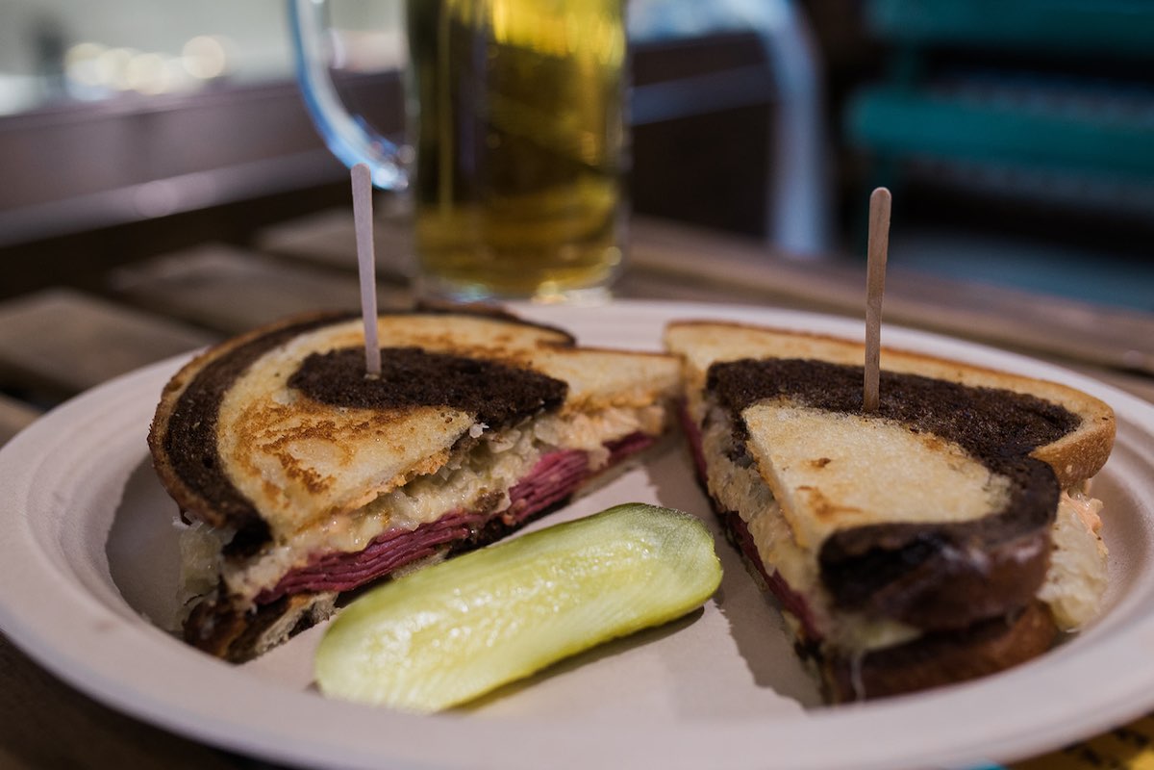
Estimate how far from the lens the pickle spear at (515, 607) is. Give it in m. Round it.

Close to 0.32 meters.

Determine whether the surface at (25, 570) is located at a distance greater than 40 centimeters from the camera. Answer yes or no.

no

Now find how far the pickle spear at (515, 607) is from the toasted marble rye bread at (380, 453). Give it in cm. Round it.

It comes to 5 centimeters.

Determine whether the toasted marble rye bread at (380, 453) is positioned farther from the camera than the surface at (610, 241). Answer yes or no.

no

